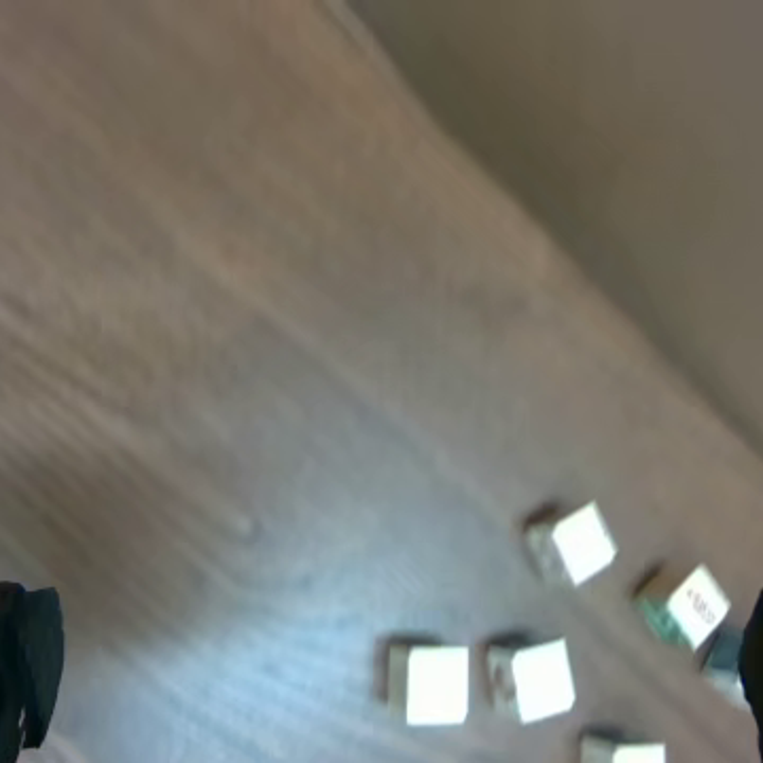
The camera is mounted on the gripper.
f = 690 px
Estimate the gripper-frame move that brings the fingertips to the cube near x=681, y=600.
169 millimetres to the right, 203 millimetres down, 218 millimetres forward
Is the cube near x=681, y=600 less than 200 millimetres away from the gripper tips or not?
No
